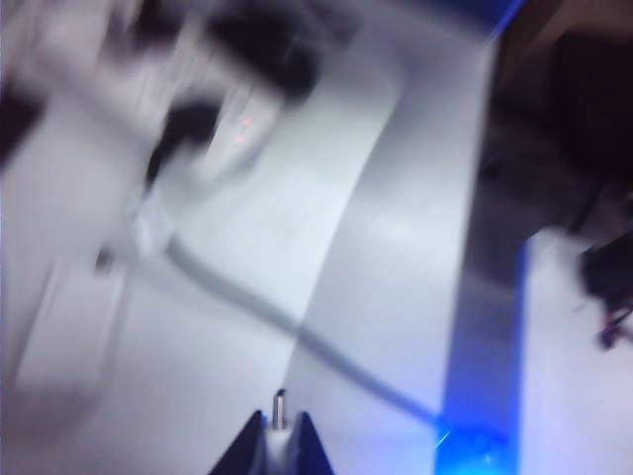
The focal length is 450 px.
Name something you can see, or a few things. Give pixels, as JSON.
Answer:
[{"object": "Type-C charging cable", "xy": [282, 405]}]

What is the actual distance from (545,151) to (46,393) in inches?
66.20

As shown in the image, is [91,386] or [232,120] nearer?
[91,386]

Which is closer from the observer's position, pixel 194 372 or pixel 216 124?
pixel 194 372

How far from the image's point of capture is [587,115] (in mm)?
1112

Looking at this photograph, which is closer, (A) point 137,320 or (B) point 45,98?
(A) point 137,320

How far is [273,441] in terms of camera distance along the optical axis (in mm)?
89

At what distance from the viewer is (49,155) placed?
1.009 feet

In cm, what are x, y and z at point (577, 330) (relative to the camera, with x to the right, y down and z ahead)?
(23.9, 8.6, 42.8)

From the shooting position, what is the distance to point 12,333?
10.27 inches

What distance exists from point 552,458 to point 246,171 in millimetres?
341

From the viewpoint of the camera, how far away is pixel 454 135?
19.41 inches

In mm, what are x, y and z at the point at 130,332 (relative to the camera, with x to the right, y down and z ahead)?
(-120, 58, 278)

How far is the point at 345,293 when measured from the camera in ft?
1.268

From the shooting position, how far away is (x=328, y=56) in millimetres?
406

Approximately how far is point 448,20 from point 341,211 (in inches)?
14.20

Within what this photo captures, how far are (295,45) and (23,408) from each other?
12.35 inches

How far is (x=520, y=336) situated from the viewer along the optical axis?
423 mm
